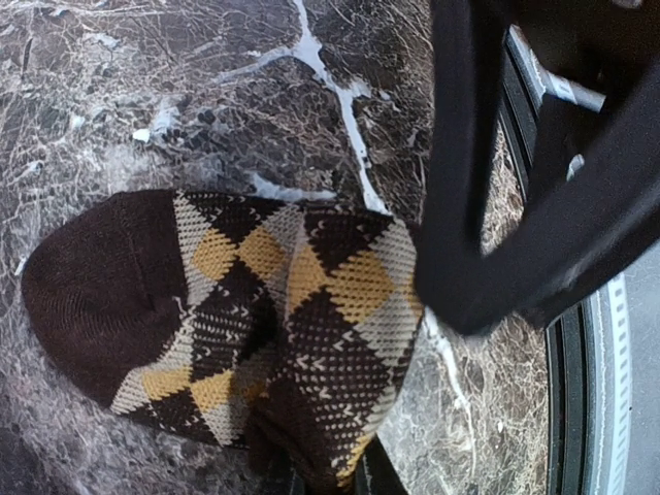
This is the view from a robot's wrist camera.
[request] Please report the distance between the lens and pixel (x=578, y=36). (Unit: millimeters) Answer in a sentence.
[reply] The z-distance from the camera to pixel (x=578, y=36) is 62 mm.
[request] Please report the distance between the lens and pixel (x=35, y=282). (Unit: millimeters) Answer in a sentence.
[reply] The z-distance from the camera to pixel (x=35, y=282) is 75 mm.
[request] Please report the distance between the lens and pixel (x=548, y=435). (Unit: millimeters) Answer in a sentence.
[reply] The z-distance from the camera to pixel (x=548, y=435) is 145 mm.
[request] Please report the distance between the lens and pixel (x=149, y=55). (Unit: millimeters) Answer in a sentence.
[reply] The z-distance from the camera to pixel (x=149, y=55) is 106 mm.
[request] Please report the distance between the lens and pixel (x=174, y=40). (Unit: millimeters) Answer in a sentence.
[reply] The z-distance from the camera to pixel (x=174, y=40) is 111 mm.
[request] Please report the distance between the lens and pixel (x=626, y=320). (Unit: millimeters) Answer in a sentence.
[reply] The z-distance from the camera to pixel (x=626, y=320) is 194 mm.
